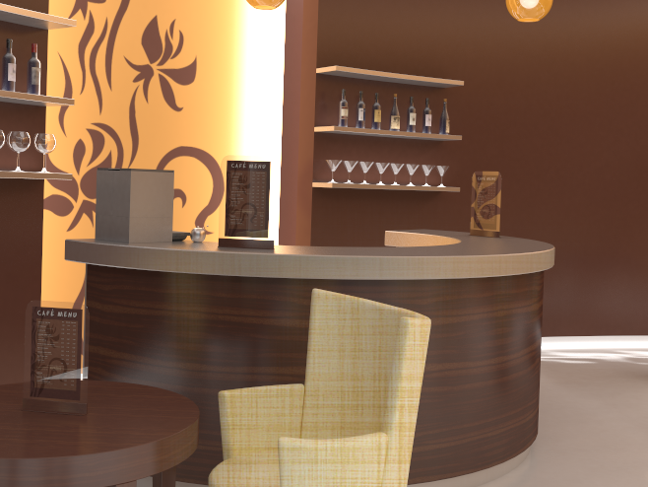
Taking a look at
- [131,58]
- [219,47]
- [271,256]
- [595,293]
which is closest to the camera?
[271,256]

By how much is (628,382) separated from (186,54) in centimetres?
415

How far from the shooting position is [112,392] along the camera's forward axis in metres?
2.94

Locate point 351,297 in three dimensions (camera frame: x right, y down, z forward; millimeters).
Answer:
(97, 191, 3138)

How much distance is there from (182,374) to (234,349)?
265mm

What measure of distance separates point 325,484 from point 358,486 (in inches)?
4.1

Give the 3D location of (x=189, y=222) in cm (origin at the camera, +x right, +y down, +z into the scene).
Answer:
(-105, -17, 681)

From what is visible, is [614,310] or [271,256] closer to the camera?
[271,256]

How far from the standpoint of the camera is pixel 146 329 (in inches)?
153

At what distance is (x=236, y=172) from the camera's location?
3.91 meters

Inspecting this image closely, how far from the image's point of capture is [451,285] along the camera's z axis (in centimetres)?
392

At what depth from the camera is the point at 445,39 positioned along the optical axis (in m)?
7.24

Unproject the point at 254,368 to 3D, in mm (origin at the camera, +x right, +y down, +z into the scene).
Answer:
(-295, 528, 3746)

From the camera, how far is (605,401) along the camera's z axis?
5.92 m

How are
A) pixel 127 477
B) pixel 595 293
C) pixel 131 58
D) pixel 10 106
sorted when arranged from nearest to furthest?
1. pixel 127 477
2. pixel 10 106
3. pixel 131 58
4. pixel 595 293

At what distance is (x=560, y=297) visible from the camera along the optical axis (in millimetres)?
7866

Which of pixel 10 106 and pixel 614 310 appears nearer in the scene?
pixel 10 106

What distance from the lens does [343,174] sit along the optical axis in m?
6.83

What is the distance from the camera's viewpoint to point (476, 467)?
4.10m

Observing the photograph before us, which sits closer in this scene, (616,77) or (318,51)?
(318,51)

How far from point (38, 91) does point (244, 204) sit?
66.4 inches

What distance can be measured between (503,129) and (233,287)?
14.6ft

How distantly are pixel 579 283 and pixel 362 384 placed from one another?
5311 millimetres
